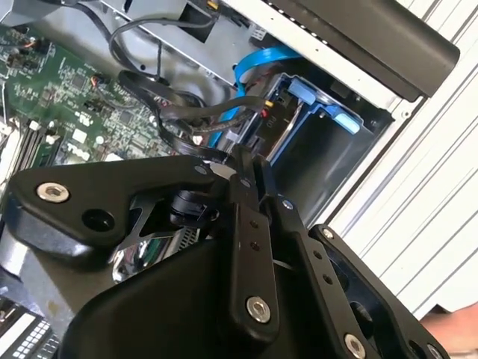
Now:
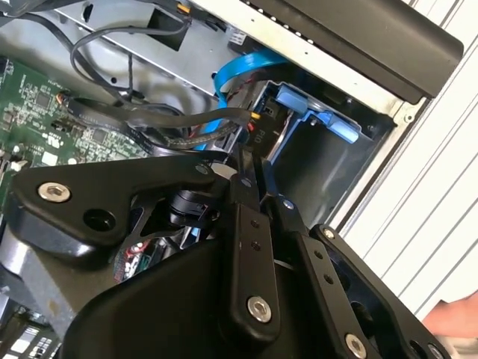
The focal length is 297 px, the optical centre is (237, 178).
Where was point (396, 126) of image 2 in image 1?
[393, 120]
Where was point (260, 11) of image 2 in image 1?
[280, 12]
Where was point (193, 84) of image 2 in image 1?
[215, 73]
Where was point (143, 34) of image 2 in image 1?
[175, 26]
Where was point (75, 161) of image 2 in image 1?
[102, 140]
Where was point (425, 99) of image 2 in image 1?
[422, 98]
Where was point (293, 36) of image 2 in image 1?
[308, 35]
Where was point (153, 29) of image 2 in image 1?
[184, 22]
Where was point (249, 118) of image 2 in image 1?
[263, 105]
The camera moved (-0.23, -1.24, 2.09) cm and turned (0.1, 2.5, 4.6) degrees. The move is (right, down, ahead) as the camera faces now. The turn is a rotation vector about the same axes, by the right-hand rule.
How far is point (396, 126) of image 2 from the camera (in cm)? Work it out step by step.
Same point in image 1: (393, 120)
Lens distortion: small
Without the rotation = (393, 120) rotated by (-0.1, -2.5, -4.6) degrees = (372, 110)
Shift in x = 372 - 396 = -24 px
Pixels from centre = 372 - 237 = 135 px
Depth = (focal length * move right - pixels from centre * move ahead) / shift = (297 * (-0.23) - 135 * 2.09) / (-24) = (-68.31 - 282.15) / (-24) = -350.46 / (-24) = 14.6 cm
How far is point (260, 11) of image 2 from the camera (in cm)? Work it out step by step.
Same point in image 1: (280, 12)
Lens distortion: small
Without the rotation = (280, 12) rotated by (-0.1, -2.5, -4.6) degrees = (253, 11)
Shift in x = 253 - 260 = -7 px, too small to triangulate
Estimated depth ~ 13.2 cm
